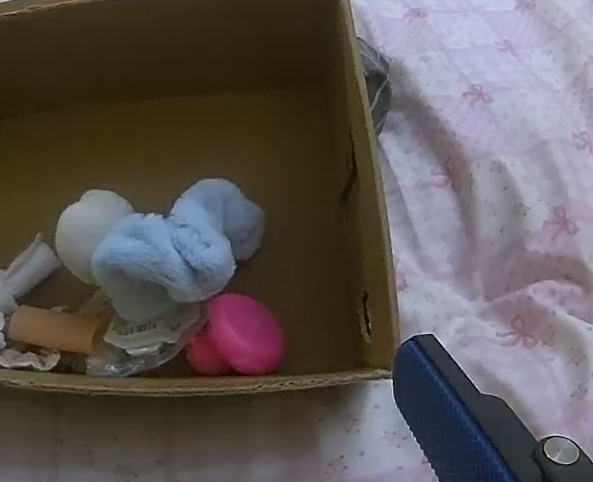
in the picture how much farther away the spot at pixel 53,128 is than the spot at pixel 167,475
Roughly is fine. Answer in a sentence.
Taking the spot at pixel 167,475 as the reference, the spot at pixel 53,128 is farther away by 9 cm.
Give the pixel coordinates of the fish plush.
I can't answer that: there isn't a fish plush in the photo.
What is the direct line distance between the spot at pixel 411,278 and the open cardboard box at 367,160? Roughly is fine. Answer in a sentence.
The real-world distance between the spot at pixel 411,278 and the open cardboard box at 367,160 is approximately 11 cm.
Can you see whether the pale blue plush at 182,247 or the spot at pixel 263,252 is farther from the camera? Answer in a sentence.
Measured from the camera, the farther of the pale blue plush at 182,247 and the spot at pixel 263,252 is the spot at pixel 263,252.
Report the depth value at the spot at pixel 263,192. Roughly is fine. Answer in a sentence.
The z-distance from the camera to the spot at pixel 263,192 is 31 cm.
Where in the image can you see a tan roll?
56,327
